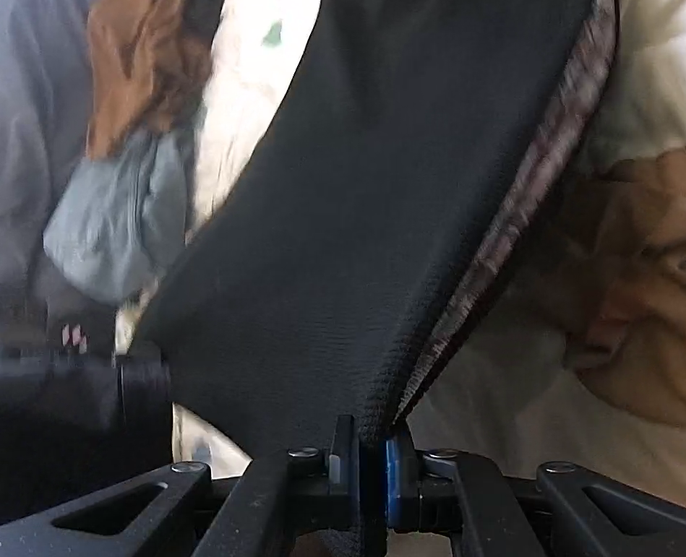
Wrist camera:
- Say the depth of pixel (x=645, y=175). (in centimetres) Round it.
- 22 cm, roughly.
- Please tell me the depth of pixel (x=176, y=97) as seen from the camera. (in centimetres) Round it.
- The depth is 71 cm.
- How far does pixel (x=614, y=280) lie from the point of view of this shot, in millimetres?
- The depth is 225 mm.
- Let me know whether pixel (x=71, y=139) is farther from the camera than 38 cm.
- yes
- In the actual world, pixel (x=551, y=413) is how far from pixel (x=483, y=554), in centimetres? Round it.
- Somewhere around 21 cm.
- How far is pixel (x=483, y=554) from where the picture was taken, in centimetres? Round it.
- 6 cm, roughly.
